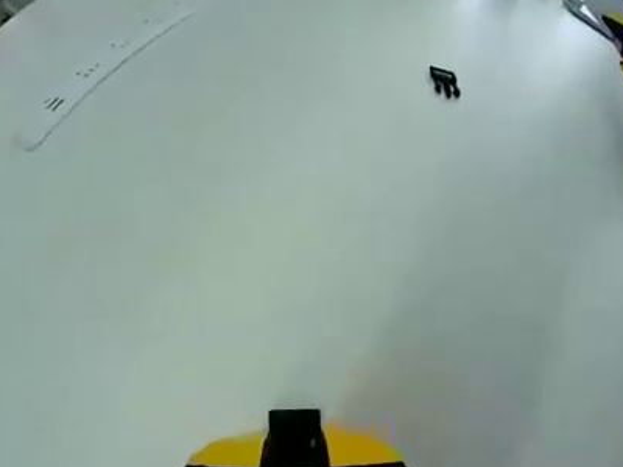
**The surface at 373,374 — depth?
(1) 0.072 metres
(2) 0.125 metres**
(2)

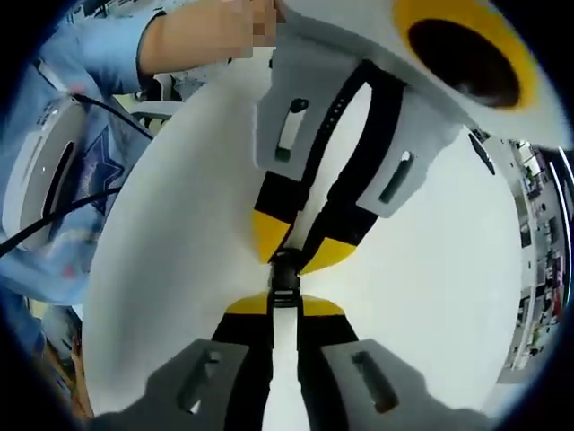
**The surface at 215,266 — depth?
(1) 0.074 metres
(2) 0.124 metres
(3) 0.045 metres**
(2)

